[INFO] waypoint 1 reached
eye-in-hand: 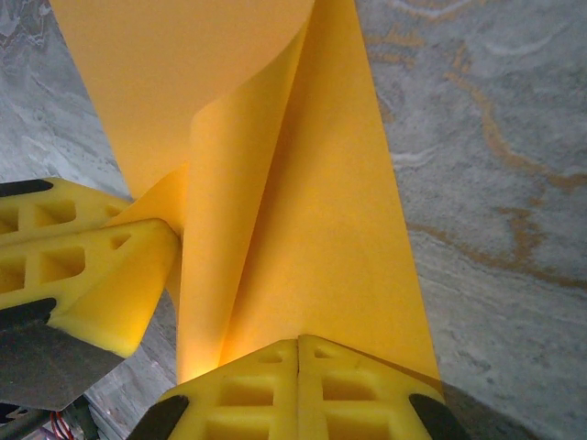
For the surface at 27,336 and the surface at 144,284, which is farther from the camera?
the surface at 144,284
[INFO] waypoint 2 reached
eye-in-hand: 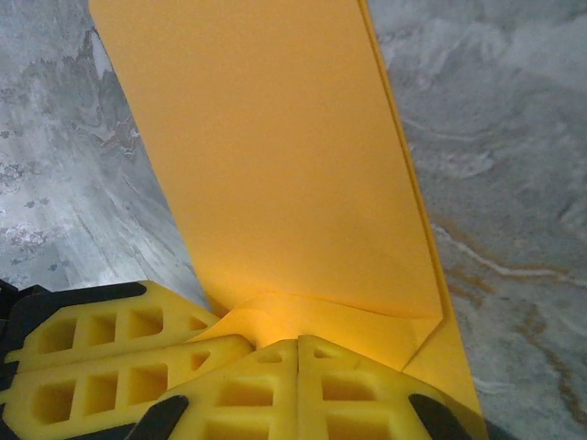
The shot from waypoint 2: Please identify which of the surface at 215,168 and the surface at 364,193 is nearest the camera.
the surface at 364,193
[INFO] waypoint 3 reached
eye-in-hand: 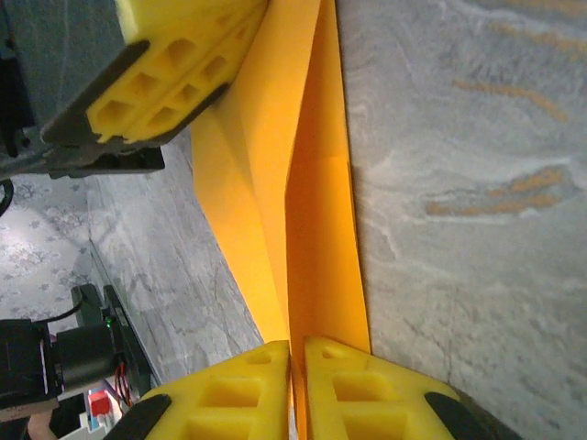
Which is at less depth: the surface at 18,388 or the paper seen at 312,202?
the paper seen at 312,202
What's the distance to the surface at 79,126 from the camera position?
9.4 centimetres
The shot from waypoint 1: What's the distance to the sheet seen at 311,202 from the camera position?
7.4 centimetres
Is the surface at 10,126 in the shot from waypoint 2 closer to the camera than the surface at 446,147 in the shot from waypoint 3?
nope
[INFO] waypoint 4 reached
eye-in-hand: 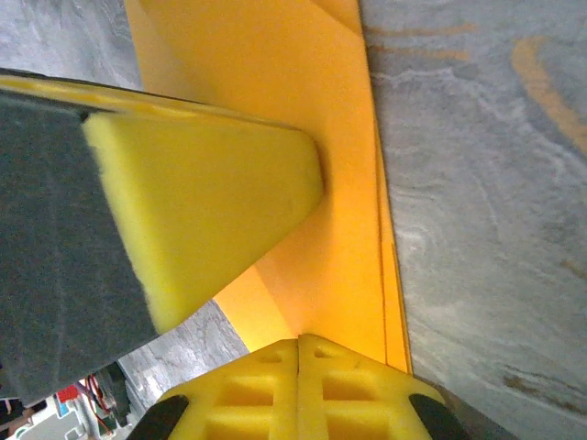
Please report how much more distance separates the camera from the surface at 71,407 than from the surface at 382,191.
59.5 centimetres
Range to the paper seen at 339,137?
6.8 centimetres
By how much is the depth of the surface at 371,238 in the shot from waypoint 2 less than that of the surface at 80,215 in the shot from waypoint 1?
3.8 centimetres
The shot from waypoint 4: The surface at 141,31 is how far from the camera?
11.9 centimetres
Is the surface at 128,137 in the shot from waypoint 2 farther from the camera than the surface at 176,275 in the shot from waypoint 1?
yep
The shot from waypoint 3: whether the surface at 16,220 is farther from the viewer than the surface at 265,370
yep
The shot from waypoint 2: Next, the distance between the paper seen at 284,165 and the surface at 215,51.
3.2 centimetres
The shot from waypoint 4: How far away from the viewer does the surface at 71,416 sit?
65.4 centimetres
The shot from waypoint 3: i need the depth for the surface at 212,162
14.4 centimetres
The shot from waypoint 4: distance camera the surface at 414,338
7.0 centimetres
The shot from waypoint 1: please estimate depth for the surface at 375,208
6.6 centimetres
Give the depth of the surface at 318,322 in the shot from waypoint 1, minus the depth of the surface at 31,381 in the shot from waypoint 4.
2.2 centimetres
